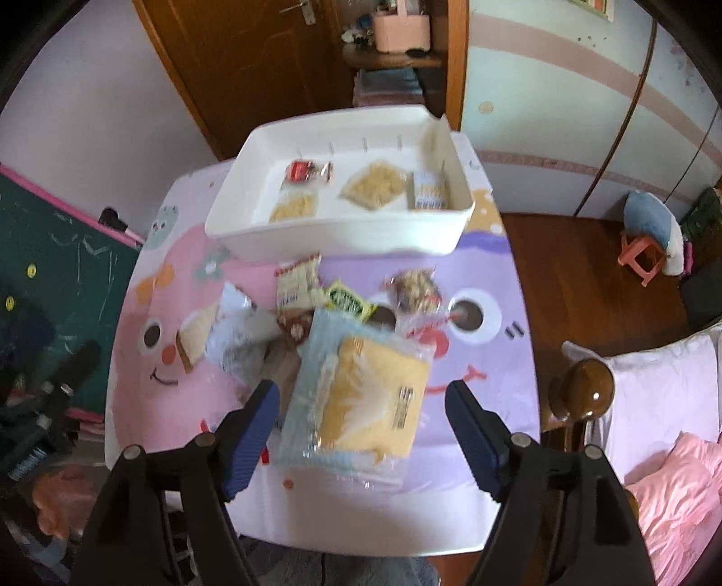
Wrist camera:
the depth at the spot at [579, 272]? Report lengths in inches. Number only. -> 39.6
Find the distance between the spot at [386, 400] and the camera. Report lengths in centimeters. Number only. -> 24.2
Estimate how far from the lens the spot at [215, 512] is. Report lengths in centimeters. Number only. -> 4.5
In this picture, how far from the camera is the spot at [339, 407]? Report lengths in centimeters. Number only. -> 22.4
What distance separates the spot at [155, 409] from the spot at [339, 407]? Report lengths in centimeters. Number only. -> 30.4
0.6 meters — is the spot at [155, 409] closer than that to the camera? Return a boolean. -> true
